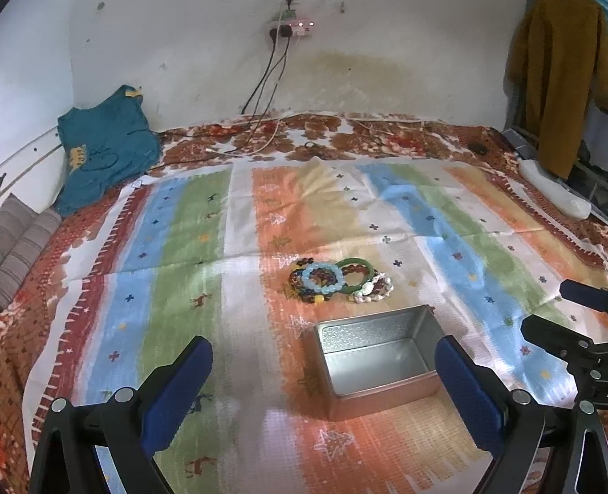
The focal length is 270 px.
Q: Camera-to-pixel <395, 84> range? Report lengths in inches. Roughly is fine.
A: Close to 39 inches.
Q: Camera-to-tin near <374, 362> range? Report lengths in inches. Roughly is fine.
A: Close to 12 inches.
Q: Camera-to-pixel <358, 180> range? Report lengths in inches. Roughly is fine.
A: Close to 28 inches.
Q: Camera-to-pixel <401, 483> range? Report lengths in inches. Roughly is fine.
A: Close to 7 inches.
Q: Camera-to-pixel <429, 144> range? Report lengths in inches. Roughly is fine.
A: Close to 38 inches.
